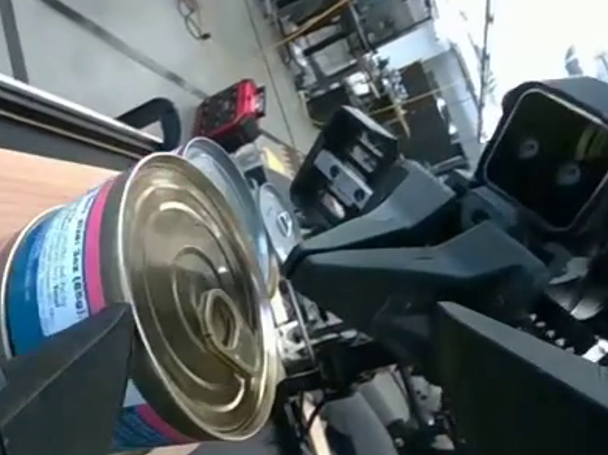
camera-to-spot at pixel (367, 404) distance: 2164 mm
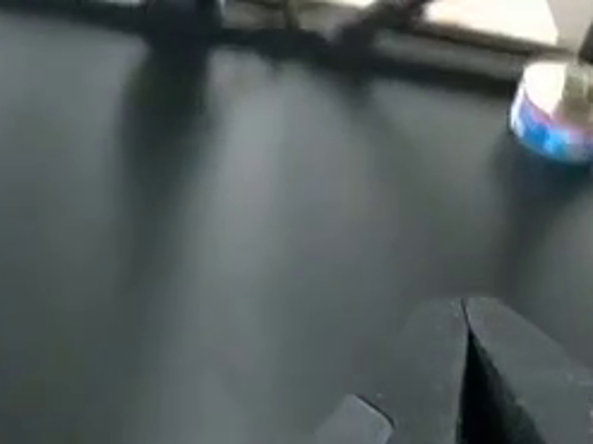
camera-to-spot at pixel (99, 104) distance: 568 mm
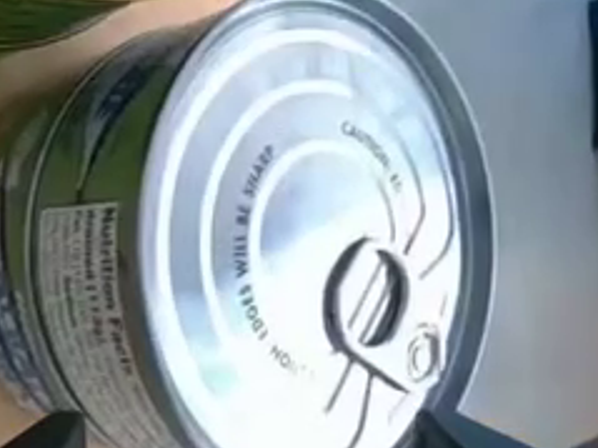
camera-to-spot at pixel (354, 334) distance: 133 mm
